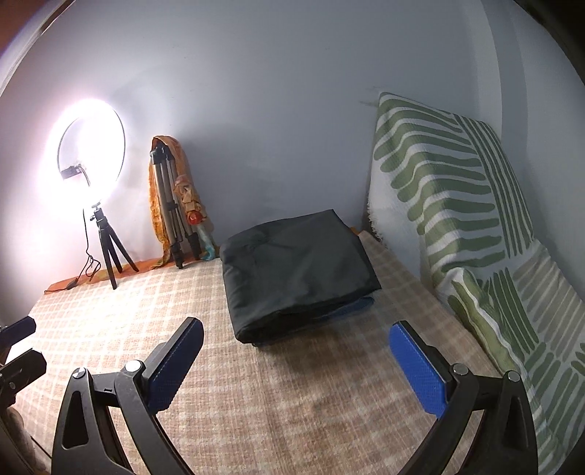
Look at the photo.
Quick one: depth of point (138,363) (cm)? Point (138,363) sits about 6.0 cm away.
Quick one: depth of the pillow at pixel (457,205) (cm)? The pillow at pixel (457,205) sits about 39.1 cm away.
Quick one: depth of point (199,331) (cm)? Point (199,331) sits about 9.9 cm away.
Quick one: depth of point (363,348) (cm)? Point (363,348) sits about 30.2 cm away.
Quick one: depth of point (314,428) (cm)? Point (314,428) sits about 20.3 cm away.
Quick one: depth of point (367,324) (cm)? Point (367,324) sits about 33.9 cm away.
